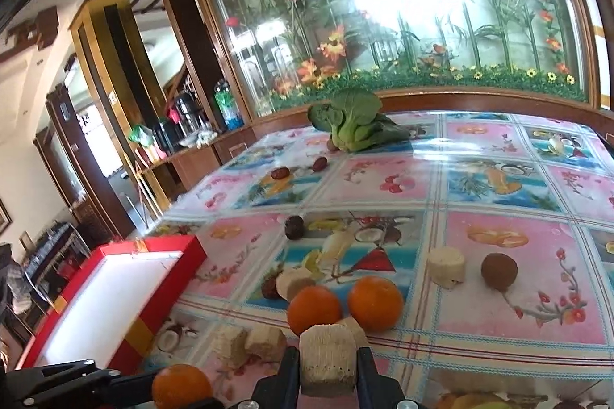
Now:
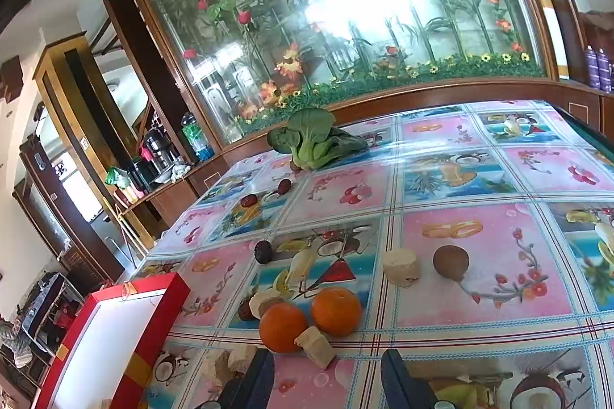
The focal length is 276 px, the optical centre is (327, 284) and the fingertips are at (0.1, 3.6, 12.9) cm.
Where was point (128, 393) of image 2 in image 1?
[125, 359]
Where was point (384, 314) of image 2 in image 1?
[424, 314]
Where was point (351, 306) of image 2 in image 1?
[394, 301]
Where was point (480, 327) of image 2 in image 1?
[521, 343]
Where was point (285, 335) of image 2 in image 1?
[318, 322]
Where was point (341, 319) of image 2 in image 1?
[383, 314]
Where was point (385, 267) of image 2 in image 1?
[430, 264]
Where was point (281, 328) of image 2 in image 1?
[314, 314]
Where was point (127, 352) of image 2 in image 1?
[130, 314]
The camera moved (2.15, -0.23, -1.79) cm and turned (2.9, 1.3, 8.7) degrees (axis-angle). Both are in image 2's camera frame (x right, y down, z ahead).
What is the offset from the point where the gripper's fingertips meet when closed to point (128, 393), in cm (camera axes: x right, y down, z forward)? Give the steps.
In image 1: (125, 359)
Lens distortion: too large to triangulate
Estimated depth ≈ 19.1 cm
Right of the camera ≈ -18.3 cm
Down from the camera ≈ 10.1 cm
Offset = (right, down, depth) − fingertips = (-18.3, 10.1, 19.1) − (0.1, 3.6, 12.9) = (-18.4, 6.5, 6.2) cm
Between the fingers? no
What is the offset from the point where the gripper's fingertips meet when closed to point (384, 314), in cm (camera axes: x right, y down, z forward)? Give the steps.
In image 1: (424, 314)
Lens distortion: too large to triangulate
Estimated depth ≈ 18.2 cm
Right of the camera = (x − centre x) × depth ÷ focal length = (384 − 327) × 18.2 ÷ 276 = 3.8 cm
Down from the camera = (y − centre y) × depth ÷ focal length = (314 − 284) × 18.2 ÷ 276 = 2.0 cm
Offset = (right, down, depth) − fingertips = (3.8, 2.0, 18.2) − (0.1, 3.6, 12.9) = (3.7, -1.6, 5.3) cm
Between the fingers? no
